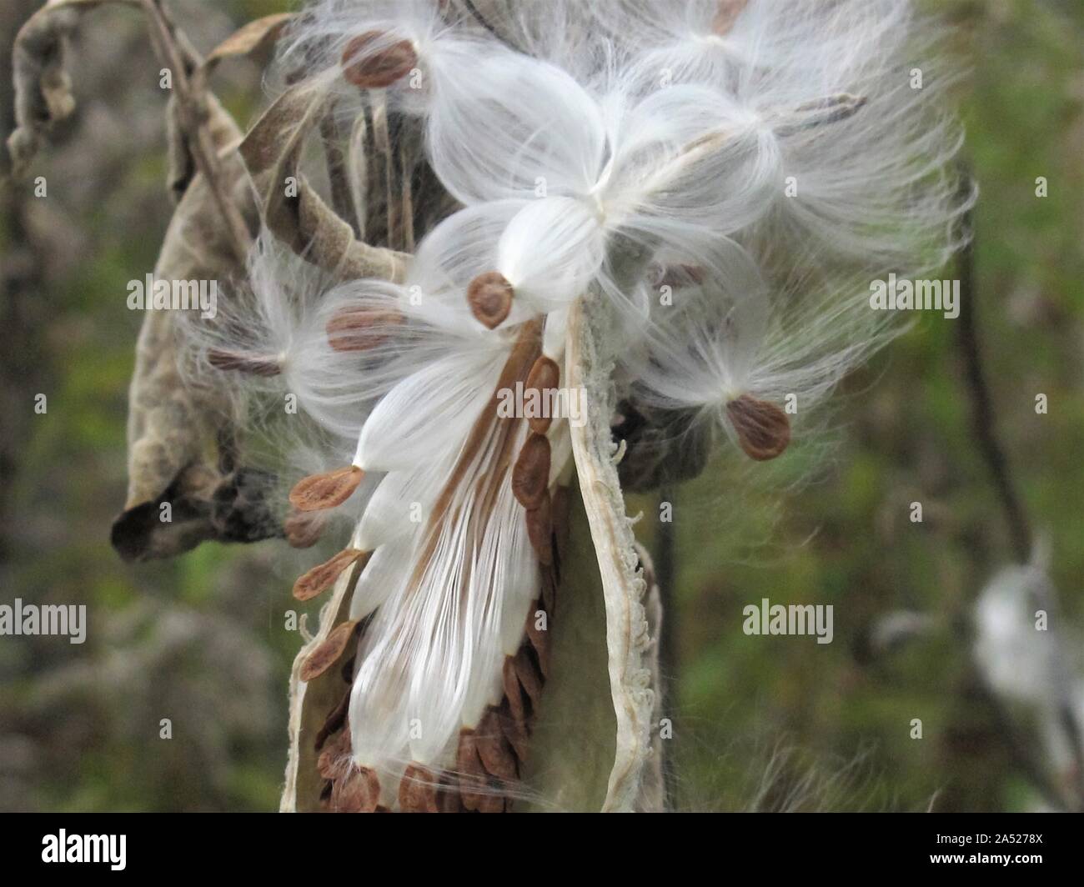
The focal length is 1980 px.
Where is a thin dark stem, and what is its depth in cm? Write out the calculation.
Position in the image: (986, 403)
Opposite edges: (966, 176), (1021, 559)
Size in pixels = sqrt((1021 - 966)^2 + (559 - 176)^2) = 387 px
True size ≈ 6.0 cm
Depth = focal length * true size / size in pixels = 1980 * 6.0 / 387 = 30.7 cm
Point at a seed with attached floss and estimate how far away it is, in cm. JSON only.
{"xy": [542, 388], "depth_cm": 19.5}
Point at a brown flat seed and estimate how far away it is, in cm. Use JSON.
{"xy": [360, 328], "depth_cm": 20.6}
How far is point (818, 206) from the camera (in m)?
0.224
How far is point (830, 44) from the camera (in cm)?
22.1
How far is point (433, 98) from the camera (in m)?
0.211
